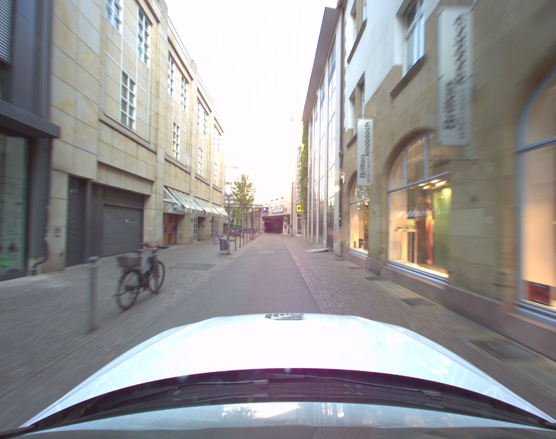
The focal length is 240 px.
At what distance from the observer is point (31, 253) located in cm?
673

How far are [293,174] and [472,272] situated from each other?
1262 inches

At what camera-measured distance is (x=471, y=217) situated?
3.80 m

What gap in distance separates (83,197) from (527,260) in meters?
12.2

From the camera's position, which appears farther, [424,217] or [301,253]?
[301,253]

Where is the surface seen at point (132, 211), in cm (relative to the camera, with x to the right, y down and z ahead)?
(-762, -40, 1268)

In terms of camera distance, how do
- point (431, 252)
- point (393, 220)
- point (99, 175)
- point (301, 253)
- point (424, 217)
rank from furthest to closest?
point (301, 253) > point (99, 175) > point (393, 220) > point (424, 217) > point (431, 252)

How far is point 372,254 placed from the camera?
25.5 ft

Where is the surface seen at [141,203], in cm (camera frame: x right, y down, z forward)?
(-756, -89, 1339)

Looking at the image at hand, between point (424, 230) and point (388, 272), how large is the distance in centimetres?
146

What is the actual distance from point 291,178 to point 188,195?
19.6m

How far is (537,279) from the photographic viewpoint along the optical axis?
3329 mm

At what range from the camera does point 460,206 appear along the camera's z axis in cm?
403

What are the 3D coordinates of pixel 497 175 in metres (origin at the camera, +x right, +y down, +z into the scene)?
(3.14, -0.62, 3.39)

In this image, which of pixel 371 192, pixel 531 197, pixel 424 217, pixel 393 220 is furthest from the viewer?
pixel 371 192

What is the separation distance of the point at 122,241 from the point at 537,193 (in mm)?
14313

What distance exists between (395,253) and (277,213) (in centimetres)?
3368

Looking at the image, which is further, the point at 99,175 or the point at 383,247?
the point at 99,175

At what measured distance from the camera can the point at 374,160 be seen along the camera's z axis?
7.83m

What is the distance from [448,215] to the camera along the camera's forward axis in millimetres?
4288

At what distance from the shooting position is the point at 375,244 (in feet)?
24.7

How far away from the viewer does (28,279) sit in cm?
644

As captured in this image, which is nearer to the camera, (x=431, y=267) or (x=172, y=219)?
(x=431, y=267)
